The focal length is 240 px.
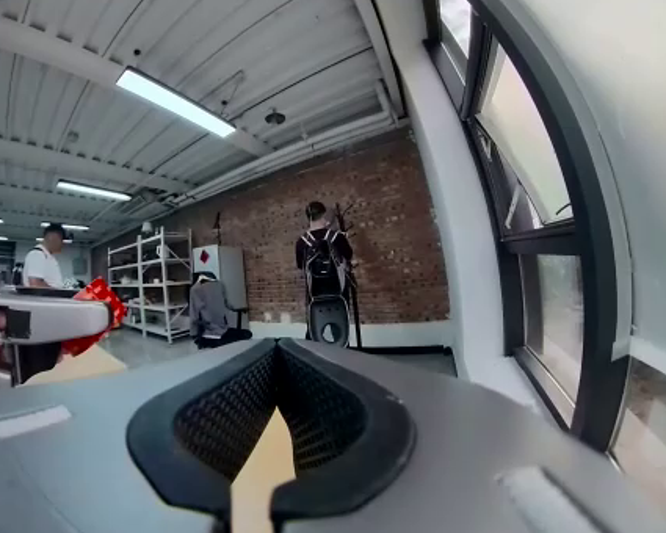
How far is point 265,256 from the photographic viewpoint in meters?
3.341

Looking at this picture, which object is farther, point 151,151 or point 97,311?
point 151,151

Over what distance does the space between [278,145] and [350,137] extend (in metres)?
1.203

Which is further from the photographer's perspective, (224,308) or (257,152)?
(257,152)

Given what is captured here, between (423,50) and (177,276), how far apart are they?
4.938 m

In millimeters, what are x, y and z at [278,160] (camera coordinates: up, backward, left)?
(1380, -2834, 685)

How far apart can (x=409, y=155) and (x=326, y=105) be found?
3.753ft

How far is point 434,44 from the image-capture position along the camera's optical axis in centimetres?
131.1

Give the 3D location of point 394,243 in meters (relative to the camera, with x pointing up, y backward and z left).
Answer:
(0.245, -2.722, -0.693)

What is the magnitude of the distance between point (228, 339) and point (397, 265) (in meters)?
2.011

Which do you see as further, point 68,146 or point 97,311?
point 68,146

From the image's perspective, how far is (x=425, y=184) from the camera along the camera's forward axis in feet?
8.373

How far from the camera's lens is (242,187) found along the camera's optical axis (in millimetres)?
3422

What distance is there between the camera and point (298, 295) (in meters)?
3.194

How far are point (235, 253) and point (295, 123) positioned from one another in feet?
6.674

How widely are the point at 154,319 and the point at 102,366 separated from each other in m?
4.387

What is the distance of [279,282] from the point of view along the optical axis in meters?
3.285

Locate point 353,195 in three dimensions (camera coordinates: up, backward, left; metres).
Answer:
(0.858, -2.843, -0.267)

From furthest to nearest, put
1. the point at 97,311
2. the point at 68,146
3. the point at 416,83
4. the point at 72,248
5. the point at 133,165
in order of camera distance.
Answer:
1. the point at 72,248
2. the point at 133,165
3. the point at 68,146
4. the point at 416,83
5. the point at 97,311

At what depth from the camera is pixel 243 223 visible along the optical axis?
3.451m

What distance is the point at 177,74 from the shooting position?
53.58 inches

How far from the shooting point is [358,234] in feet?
9.378

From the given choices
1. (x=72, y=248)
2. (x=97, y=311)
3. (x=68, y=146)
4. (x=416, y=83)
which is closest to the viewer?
(x=97, y=311)
